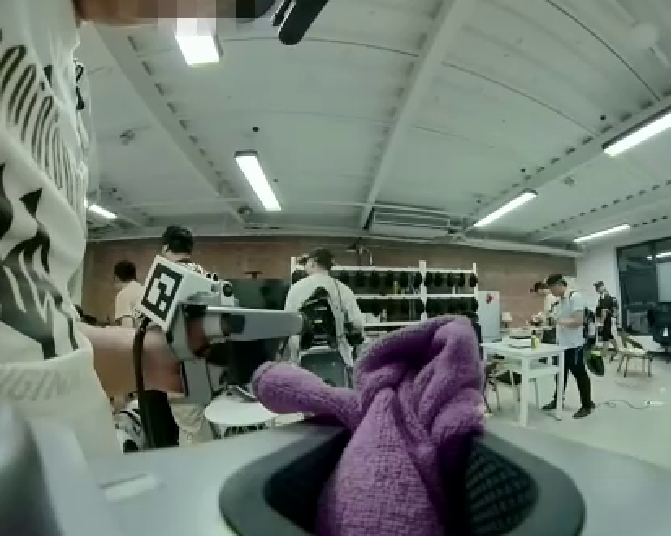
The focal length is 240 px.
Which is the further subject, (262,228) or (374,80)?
(262,228)

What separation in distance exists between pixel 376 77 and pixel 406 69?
24.4 centimetres

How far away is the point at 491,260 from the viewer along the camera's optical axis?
4.302m

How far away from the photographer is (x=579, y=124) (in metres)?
1.410

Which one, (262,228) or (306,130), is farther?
(262,228)

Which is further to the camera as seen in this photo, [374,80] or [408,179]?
[408,179]

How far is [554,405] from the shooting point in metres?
1.737

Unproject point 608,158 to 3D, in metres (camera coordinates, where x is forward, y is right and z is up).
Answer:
(1.608, 3.038, 1.454)

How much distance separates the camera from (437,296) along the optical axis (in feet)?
12.061

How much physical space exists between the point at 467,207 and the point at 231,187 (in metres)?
3.674

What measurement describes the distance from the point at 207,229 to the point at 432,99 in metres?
3.991

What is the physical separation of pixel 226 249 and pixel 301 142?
102.82 inches

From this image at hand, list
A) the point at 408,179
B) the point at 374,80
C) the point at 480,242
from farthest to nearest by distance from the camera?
the point at 480,242, the point at 408,179, the point at 374,80

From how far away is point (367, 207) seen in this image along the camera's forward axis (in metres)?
3.606

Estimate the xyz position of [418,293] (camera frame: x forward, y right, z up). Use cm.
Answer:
(369.2, 129.7, -39.3)

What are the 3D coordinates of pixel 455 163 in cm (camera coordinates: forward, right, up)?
(257.9, 136.3, 129.8)

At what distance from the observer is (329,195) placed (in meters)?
3.696

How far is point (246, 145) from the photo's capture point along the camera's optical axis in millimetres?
2612

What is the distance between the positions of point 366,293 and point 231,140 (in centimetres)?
263.4

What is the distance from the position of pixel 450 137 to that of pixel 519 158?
3.040 ft

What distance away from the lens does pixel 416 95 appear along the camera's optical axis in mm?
1536

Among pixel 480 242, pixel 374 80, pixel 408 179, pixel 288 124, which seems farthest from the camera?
pixel 480 242

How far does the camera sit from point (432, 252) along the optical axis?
14.329 feet
